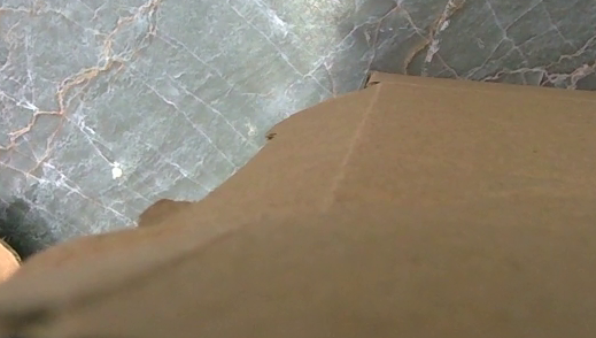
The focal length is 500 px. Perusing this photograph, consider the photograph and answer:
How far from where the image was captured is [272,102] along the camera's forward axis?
15.1cm

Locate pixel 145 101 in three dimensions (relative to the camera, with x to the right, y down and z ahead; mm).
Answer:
(-46, -21, 162)

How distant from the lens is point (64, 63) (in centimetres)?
16.1

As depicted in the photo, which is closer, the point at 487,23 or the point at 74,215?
the point at 487,23

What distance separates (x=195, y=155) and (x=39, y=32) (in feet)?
0.188

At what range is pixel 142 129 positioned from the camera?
168 mm

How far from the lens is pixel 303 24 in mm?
136

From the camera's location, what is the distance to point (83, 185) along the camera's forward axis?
0.613ft

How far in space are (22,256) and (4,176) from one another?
0.039 metres

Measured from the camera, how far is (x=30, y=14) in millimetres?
154

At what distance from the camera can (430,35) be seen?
129 millimetres

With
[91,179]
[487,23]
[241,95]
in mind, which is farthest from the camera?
[91,179]

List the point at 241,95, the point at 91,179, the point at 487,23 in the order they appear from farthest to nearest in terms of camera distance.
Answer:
the point at 91,179 → the point at 241,95 → the point at 487,23

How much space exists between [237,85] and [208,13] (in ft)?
0.073

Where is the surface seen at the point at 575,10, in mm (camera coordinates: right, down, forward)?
(71, -41, 116)

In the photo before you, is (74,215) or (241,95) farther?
(74,215)

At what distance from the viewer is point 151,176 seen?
0.178m

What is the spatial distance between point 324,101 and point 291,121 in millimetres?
12

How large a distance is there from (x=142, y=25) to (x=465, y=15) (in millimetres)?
91

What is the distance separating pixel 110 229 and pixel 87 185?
0.019m

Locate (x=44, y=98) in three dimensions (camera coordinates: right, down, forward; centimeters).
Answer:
(-7.9, -2.3, 16.9)

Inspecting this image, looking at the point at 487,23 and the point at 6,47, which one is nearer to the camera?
the point at 487,23

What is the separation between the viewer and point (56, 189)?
19.1cm
